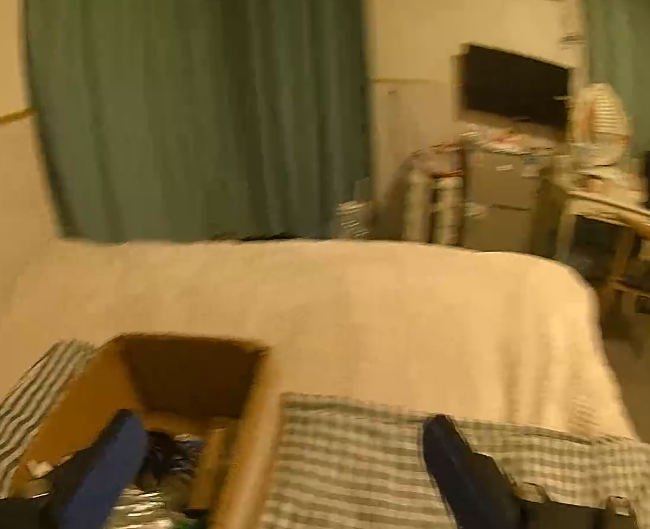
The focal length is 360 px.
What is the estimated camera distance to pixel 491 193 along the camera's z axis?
178.6 cm

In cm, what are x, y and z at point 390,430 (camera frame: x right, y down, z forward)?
(8.9, 21.1, 43.3)

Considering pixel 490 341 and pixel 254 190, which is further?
pixel 254 190

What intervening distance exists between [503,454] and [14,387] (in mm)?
812

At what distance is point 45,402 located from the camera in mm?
434

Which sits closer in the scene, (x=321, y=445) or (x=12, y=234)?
(x=321, y=445)

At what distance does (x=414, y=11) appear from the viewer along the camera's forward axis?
5.718 ft

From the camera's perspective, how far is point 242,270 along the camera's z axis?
702 mm

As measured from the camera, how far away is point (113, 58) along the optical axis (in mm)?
1086

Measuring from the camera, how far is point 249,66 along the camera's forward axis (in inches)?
81.36

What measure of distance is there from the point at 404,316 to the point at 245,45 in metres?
2.160

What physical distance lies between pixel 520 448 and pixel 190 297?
1.972 ft

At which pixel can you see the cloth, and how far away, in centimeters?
(360, 524), 32.9 centimeters

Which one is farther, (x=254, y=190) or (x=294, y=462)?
(x=254, y=190)

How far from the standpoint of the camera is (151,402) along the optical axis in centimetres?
42.1

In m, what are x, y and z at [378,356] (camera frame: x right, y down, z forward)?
(0.081, 0.132, 0.517)

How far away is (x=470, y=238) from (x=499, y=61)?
1095 millimetres

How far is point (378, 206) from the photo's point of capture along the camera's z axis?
2.335 metres

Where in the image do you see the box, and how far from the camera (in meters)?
[237, 483], 0.252 meters
